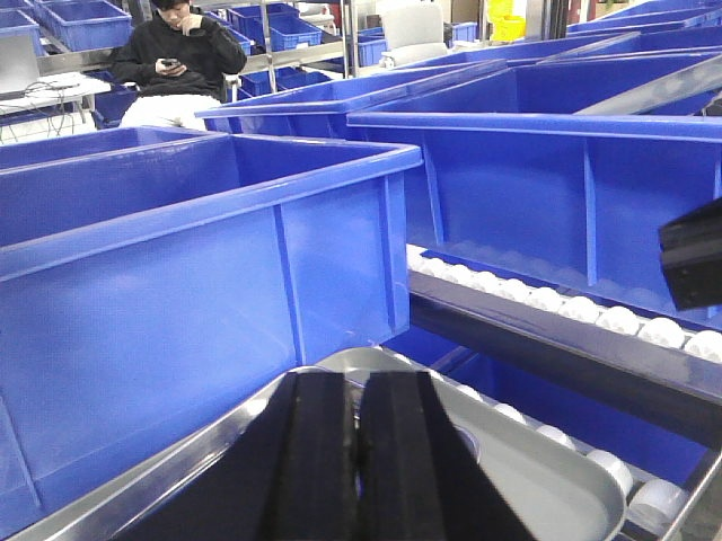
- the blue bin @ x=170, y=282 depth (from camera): 36.1 cm
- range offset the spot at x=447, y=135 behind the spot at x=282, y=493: 51.4 cm
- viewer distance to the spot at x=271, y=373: 43.3 cm
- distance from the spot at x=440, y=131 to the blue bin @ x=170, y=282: 34.8 cm
